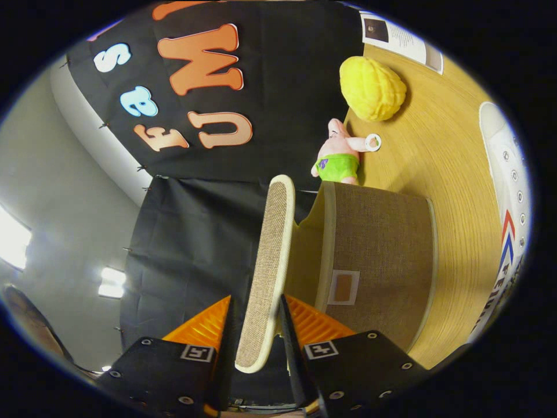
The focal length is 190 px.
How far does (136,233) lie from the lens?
104.7 cm

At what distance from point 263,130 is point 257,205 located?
0.51 metres

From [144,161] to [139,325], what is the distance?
137.2cm

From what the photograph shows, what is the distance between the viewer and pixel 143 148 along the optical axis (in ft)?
3.23

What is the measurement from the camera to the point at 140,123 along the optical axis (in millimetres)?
742

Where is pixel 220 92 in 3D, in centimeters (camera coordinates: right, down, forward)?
(-20.5, -52.9, 58.5)

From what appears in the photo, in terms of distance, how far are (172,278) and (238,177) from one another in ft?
2.77

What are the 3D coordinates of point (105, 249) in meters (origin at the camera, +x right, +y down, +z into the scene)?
(-1.926, 0.507, 1.440)

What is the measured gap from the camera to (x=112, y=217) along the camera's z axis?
1550mm

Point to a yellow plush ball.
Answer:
[372, 87]

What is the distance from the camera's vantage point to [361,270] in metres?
0.15

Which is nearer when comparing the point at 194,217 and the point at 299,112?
the point at 299,112

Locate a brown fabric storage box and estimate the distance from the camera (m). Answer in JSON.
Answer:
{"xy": [380, 243], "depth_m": 0.163}

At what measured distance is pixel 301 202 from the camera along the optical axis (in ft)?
3.66

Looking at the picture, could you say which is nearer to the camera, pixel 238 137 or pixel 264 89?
pixel 264 89

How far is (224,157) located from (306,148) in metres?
0.47

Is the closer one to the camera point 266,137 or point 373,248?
point 373,248

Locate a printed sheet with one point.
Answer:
(401, 38)

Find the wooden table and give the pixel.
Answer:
(444, 157)

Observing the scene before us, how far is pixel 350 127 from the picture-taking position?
54.4 centimetres

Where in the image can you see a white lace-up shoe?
(510,191)

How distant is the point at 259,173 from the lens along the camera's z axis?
113.7 centimetres
